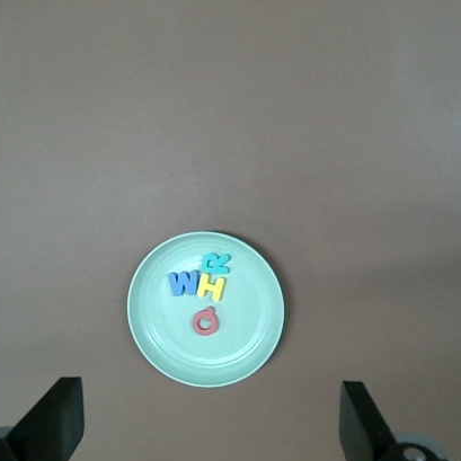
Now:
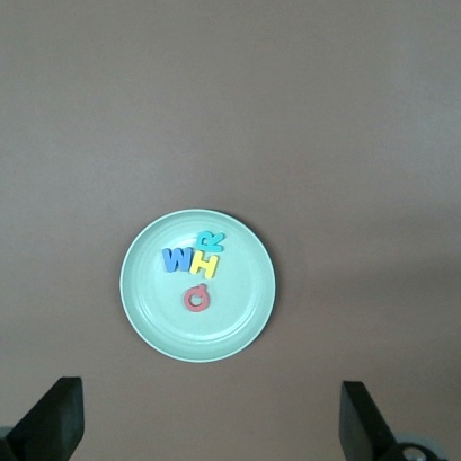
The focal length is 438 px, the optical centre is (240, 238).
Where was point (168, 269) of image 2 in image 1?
[175, 294]
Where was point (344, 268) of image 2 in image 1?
[355, 284]
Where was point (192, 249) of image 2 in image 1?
[198, 272]
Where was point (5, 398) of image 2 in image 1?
hidden
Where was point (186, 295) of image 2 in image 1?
[194, 319]
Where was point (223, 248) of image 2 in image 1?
[229, 269]
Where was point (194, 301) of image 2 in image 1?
[203, 325]
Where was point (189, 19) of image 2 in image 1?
[183, 41]
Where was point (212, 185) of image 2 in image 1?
[215, 206]
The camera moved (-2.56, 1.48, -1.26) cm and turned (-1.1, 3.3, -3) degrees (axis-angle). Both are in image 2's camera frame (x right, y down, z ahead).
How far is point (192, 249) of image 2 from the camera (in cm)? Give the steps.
Same point in image 1: (198, 272)
Lens distortion: small
Without the rotation = (198, 272) rotated by (1.1, -3.3, 3) degrees = (171, 261)
Parallax in x = 171 − 192 = -21 px
Pixels from centre = 171 − 240 = -69 px
Depth = (focal length × move right − pixels from centre × move ahead) ÷ parallax = (438 × (-2.56) − (-69) × (-1.26)) ÷ (-21) = (-1121.28 − 86.94) ÷ (-21) = -1208.22 ÷ (-21) = 57.5 cm
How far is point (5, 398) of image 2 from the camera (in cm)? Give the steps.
Same point in image 1: hidden, so can't triangulate
Depth ≈ 61.4 cm
